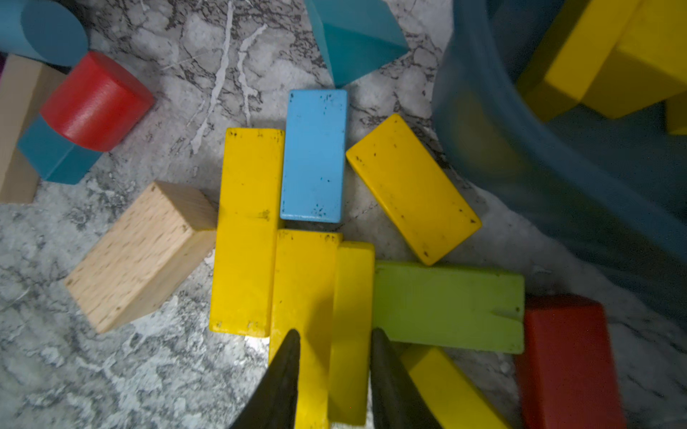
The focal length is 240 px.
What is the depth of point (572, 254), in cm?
10.8
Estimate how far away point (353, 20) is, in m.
0.098
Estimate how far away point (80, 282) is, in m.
0.106
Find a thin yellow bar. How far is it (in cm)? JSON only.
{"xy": [351, 297], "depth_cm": 9.3}
